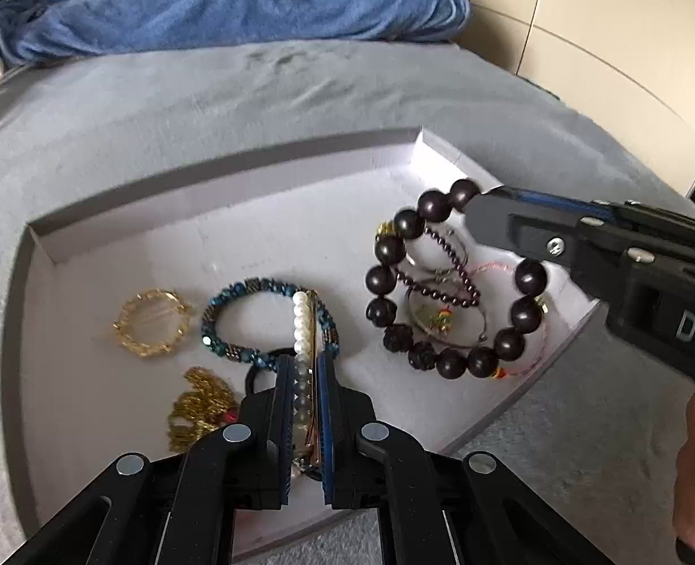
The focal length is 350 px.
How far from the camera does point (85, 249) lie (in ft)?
0.540

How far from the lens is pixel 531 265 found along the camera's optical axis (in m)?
0.116

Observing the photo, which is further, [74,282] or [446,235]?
[446,235]

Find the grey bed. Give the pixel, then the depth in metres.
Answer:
[194,93], 0.347 metres

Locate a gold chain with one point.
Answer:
(199, 407)

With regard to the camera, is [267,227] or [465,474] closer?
[465,474]

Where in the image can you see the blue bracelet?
(245, 319)

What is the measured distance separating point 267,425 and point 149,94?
1.463 feet

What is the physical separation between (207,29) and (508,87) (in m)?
0.689

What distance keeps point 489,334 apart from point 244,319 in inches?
5.06

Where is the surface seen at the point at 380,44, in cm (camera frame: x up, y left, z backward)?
(57.1, -9.7, -69.8)

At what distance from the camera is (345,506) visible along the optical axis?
0.216 feet

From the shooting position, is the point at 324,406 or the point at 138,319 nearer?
the point at 324,406

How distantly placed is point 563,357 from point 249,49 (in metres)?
0.696

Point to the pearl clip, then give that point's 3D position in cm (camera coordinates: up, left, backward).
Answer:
[301,337], at (-2.0, 1.6, -12.4)

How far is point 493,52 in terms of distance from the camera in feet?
4.091

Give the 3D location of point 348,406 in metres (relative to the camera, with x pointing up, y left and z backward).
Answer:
(-0.034, -0.001, -0.090)

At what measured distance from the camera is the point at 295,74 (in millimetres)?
422

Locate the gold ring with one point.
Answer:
(150, 322)

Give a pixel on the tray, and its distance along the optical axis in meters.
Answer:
(250,224), 0.203 meters

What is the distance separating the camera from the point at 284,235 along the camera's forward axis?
0.660 ft

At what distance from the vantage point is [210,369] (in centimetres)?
14.2

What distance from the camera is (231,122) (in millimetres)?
306
